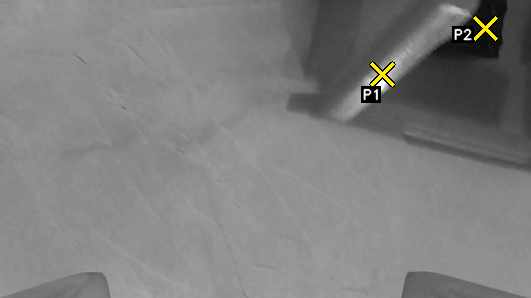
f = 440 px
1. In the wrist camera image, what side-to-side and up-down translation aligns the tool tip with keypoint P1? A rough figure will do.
right: 0.04 metres, up: 0.03 metres
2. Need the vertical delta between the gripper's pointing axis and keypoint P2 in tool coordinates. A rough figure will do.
up: 0.02 metres
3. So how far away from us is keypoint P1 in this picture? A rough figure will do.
0.14 metres
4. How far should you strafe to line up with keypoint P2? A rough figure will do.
right: 0.12 metres
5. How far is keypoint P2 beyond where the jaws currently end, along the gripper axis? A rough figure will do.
0.15 metres
